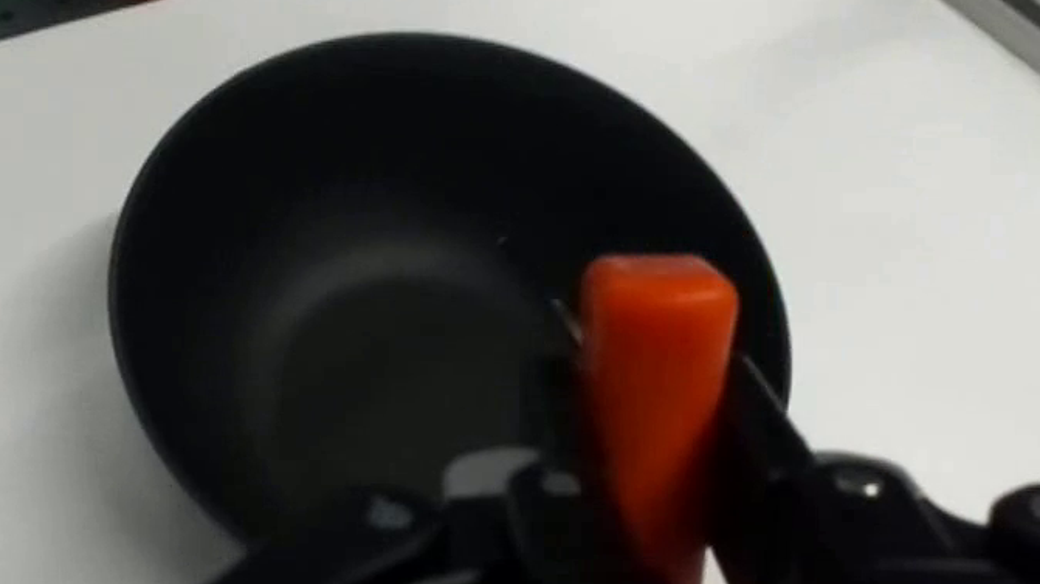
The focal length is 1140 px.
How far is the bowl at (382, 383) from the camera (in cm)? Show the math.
Actual size ≈ 18.1 cm
Edge pixels: (114, 345), (713, 174)
Size in pixels = √((713 - 114)² + (345 - 174)²) = 623 px
Depth = focal length × actual size / size in pixels = 1140 × 18.1 / 623 = 33.1 cm
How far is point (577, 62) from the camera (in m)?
0.47
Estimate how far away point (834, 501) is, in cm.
12.1
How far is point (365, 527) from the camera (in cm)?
11.8
